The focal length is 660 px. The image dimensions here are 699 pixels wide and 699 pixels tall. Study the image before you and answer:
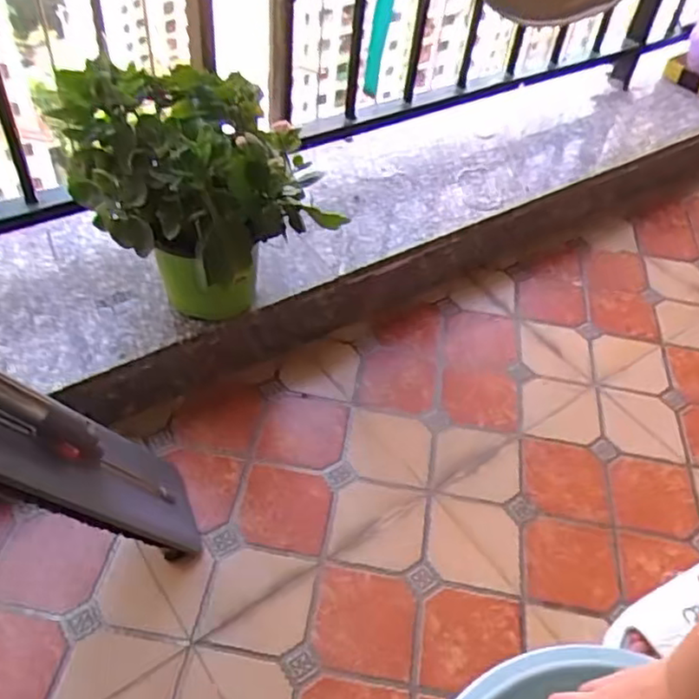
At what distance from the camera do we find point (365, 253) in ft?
2.93

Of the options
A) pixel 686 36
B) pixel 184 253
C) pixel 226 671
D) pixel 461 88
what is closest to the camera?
pixel 226 671

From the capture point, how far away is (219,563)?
2.227 ft

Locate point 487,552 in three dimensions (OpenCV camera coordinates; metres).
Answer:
(0.150, 0.221, 0.717)

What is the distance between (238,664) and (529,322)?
2.000 feet

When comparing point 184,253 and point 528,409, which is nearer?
point 184,253

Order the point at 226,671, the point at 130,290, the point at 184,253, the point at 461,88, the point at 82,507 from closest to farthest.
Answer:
the point at 82,507
the point at 226,671
the point at 184,253
the point at 130,290
the point at 461,88

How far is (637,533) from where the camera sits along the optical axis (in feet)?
2.44

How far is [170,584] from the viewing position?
2.167 feet

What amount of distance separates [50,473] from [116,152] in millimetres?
331

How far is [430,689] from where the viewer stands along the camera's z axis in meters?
0.61

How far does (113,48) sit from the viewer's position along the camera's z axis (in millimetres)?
953

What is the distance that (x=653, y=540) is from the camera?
0.74 m

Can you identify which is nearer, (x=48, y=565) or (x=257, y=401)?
(x=48, y=565)

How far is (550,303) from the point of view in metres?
1.01

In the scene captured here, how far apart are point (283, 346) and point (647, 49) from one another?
1.00 m

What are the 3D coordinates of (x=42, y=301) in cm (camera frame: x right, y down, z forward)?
(-37.1, -5.8, 79.7)

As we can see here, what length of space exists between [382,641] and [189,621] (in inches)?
7.37

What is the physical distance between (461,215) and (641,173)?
426 millimetres

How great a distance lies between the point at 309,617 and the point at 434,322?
0.45m

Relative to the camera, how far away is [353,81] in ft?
2.94

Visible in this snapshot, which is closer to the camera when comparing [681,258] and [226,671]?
[226,671]

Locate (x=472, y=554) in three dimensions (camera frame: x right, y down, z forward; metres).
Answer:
(0.132, 0.221, 0.711)
